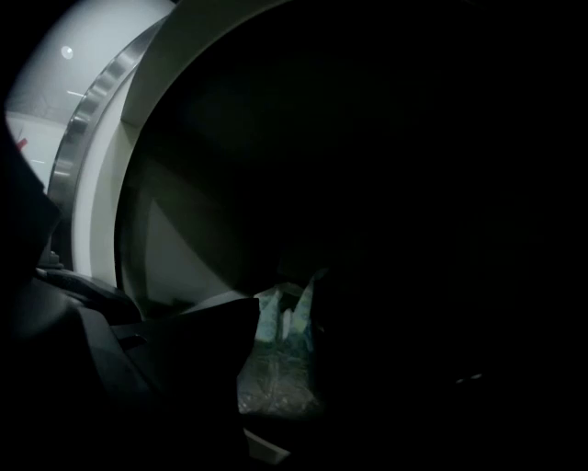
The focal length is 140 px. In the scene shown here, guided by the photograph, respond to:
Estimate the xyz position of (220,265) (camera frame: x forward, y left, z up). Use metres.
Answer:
(0.216, 0.122, -0.053)

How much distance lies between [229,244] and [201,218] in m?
0.070

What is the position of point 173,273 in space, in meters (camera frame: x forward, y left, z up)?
(0.142, 0.152, -0.050)

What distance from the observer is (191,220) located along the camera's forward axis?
15.8cm

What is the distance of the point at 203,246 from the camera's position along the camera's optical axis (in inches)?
7.15

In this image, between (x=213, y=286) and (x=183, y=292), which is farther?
(x=213, y=286)

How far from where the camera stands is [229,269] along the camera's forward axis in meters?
0.237

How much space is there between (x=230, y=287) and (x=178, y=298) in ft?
0.348

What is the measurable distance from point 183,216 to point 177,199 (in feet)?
0.075

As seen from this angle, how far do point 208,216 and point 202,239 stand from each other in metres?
0.034

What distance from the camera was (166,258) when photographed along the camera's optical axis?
13.2cm

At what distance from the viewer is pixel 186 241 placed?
0.155m

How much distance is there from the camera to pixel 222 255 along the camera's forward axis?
0.218 meters

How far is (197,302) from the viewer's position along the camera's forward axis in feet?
0.599

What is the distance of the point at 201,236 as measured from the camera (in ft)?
0.579
